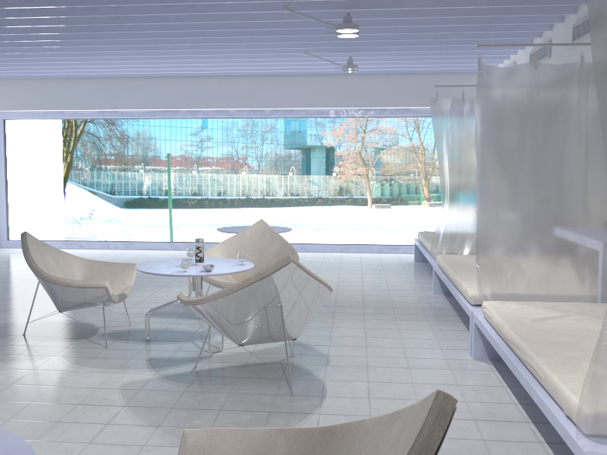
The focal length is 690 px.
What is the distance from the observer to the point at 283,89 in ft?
30.7

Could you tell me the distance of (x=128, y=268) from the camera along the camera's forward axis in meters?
5.27

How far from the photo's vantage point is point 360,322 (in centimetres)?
541

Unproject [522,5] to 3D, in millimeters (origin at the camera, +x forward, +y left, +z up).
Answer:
(5341, -1686, 1706)

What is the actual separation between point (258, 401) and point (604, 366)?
6.09 ft

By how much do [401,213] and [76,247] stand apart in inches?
200

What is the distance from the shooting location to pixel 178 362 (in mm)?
4289

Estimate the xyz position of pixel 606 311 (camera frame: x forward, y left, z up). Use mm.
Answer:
(2282, -989, -276)

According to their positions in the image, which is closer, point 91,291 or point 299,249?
point 91,291

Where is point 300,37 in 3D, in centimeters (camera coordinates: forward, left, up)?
(686, 3, 190)

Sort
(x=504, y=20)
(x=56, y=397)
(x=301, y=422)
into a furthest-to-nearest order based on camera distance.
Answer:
(x=504, y=20), (x=56, y=397), (x=301, y=422)

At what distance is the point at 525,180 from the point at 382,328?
1.59m

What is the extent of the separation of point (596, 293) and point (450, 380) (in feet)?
3.75

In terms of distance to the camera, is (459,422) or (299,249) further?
(299,249)

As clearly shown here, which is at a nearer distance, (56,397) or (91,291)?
(56,397)

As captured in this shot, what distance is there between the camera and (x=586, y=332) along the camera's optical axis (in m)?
3.48

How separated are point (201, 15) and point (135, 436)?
3904 mm

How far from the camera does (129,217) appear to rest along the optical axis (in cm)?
1153

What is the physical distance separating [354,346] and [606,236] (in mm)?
1751

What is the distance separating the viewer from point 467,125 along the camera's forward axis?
21.3ft

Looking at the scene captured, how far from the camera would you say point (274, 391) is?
3.75 m

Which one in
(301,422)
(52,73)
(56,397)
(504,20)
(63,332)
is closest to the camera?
(301,422)

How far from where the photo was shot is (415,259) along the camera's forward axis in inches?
346
